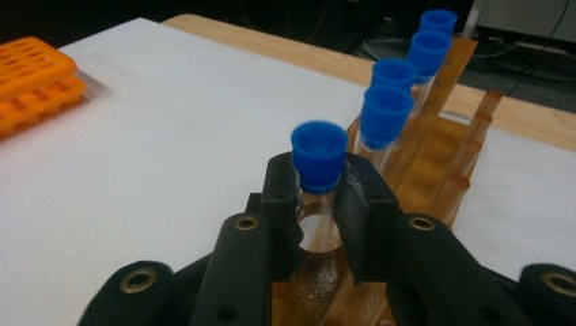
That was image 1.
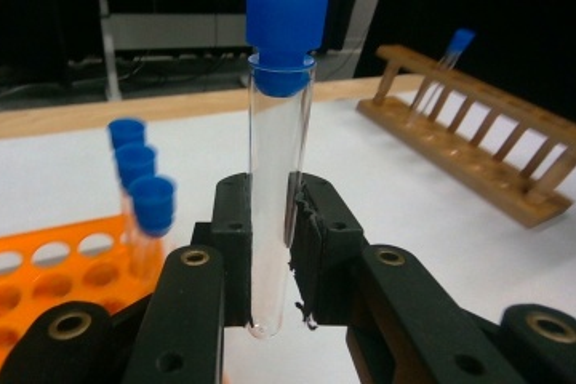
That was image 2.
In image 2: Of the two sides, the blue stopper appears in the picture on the left.
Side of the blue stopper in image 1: right.
